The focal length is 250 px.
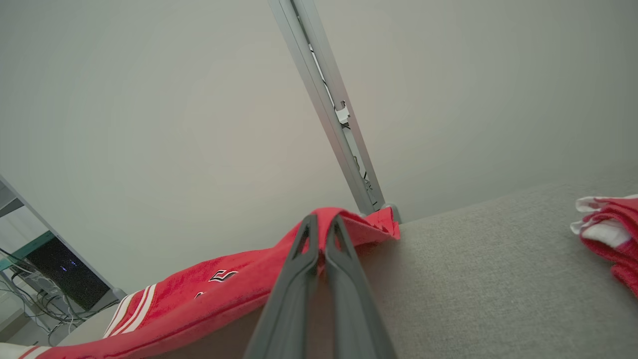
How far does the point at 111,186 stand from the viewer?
68.8 cm

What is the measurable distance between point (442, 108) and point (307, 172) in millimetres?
316

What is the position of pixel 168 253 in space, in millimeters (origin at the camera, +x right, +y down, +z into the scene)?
(-483, 173, 788)

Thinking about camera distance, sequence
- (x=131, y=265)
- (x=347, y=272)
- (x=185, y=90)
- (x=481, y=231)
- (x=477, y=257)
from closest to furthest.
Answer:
(x=347, y=272) → (x=477, y=257) → (x=481, y=231) → (x=185, y=90) → (x=131, y=265)

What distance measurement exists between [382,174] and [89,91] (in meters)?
0.717

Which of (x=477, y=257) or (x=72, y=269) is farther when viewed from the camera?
(x=72, y=269)

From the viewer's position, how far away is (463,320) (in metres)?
0.172

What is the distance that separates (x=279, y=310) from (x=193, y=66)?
601mm

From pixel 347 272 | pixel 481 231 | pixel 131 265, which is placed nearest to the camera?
pixel 347 272

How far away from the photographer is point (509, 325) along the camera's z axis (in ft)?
0.513

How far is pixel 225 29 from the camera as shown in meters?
0.472

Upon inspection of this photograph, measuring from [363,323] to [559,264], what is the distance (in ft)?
0.685

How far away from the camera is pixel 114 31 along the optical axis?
1.608ft

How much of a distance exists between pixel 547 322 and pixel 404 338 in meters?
0.090

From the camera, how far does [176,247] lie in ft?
2.524

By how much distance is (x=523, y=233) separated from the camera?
0.220 m

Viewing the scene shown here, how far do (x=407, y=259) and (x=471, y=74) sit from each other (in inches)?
15.86

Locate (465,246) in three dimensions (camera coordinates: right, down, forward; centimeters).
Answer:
(14.2, 4.5, 23.6)

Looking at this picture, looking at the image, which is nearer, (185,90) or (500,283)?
(500,283)

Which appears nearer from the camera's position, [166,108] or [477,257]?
[477,257]

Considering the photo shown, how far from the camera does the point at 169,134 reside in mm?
591

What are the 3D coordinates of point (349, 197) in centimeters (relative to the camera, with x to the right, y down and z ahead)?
(7.6, -0.5, 60.8)

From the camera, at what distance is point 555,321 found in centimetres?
14.7
